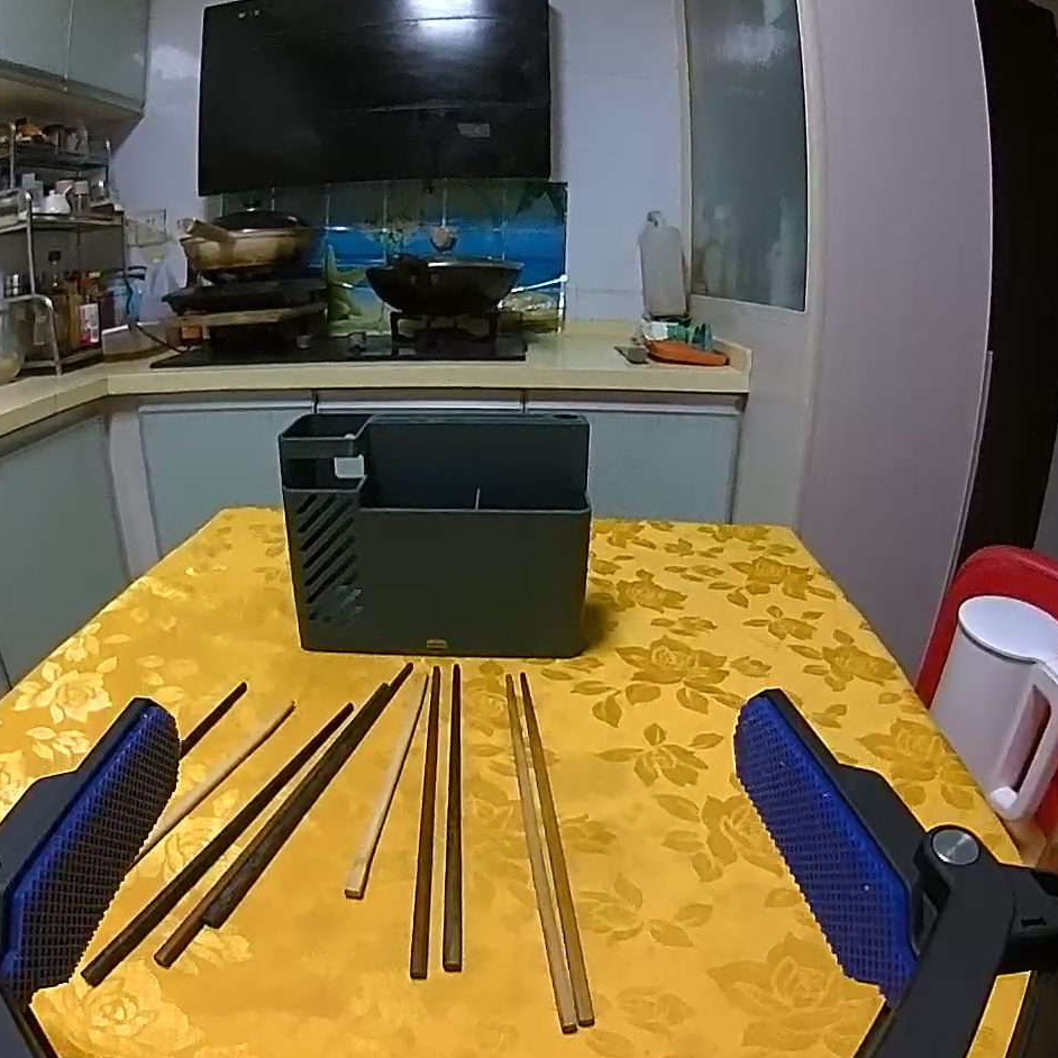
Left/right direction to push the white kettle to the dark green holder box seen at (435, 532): left.
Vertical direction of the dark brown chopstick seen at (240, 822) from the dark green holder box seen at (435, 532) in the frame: down
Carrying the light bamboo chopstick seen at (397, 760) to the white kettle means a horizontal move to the right in the frame.
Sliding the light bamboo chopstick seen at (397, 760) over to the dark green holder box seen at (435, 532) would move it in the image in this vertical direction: up.
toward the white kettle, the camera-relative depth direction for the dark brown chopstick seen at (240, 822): farther
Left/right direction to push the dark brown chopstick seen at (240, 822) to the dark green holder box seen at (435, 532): right.
